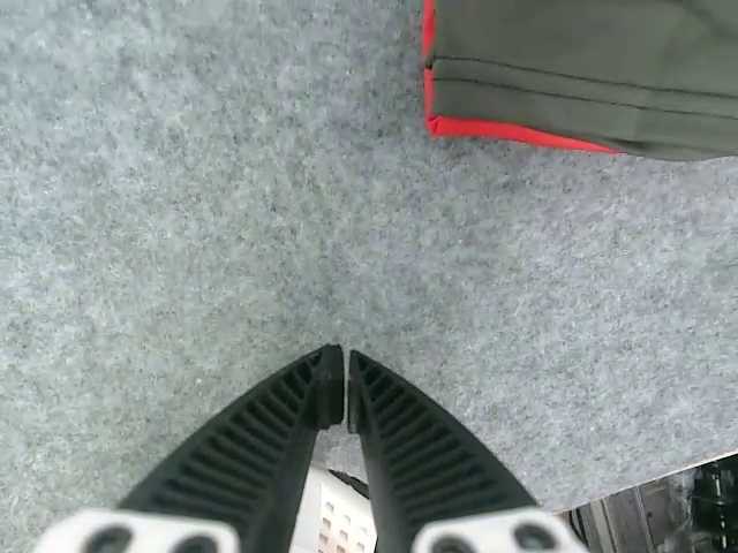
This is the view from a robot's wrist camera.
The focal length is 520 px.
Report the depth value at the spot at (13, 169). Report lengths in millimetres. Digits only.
217
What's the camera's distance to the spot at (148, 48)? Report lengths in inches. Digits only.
8
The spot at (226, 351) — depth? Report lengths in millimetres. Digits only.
238
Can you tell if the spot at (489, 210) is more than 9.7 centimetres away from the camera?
Yes.
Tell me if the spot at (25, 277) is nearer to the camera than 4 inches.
No.
